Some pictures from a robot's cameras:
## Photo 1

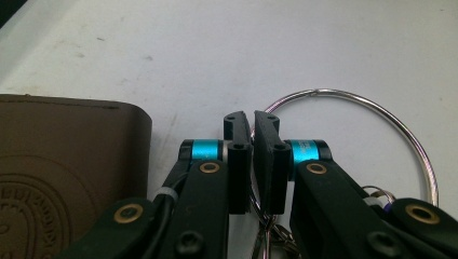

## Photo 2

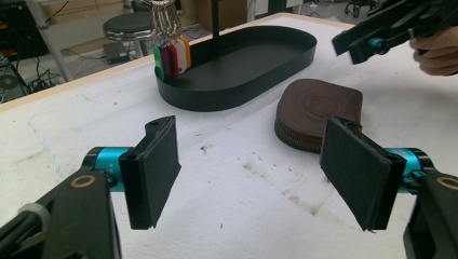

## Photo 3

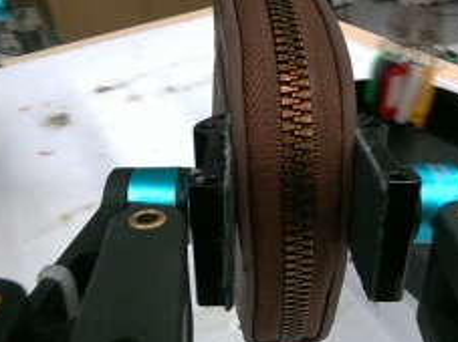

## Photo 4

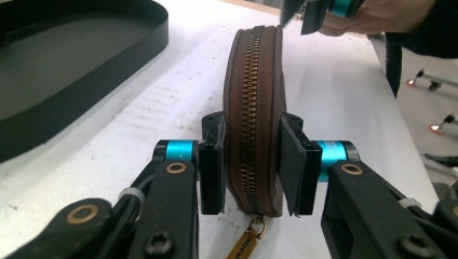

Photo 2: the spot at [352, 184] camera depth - 8.5 cm
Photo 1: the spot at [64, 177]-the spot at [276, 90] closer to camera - The spot at [64, 177]
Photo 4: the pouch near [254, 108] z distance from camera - 9.6 cm
